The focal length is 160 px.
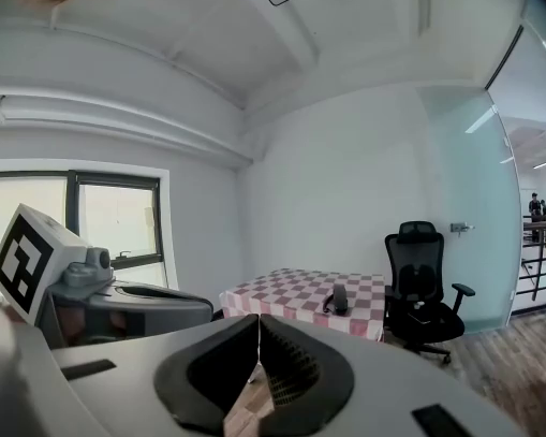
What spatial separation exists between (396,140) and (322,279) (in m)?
1.476

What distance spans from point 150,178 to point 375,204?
2.314 metres

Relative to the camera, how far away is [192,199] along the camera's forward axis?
166.7cm

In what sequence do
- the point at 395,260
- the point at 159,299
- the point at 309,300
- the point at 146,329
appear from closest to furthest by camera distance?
1. the point at 146,329
2. the point at 159,299
3. the point at 309,300
4. the point at 395,260

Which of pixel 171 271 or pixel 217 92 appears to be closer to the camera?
pixel 171 271

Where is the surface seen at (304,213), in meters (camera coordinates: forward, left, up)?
(1.802, -0.347, 0.061)

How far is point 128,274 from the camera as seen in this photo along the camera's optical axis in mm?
1181

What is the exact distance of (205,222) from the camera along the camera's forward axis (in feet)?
5.847

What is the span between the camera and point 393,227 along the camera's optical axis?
1344mm

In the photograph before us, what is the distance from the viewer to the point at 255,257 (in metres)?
2.137

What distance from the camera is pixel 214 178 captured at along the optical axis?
6.434 ft

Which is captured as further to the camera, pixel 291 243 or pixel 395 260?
pixel 291 243

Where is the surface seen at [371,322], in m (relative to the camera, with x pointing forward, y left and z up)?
(0.455, -0.351, -0.351)

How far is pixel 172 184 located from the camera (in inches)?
58.01

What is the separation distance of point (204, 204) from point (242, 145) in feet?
3.156

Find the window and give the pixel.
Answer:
(113, 221)

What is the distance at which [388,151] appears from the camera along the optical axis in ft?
4.437

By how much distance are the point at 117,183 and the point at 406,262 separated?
2.691 metres
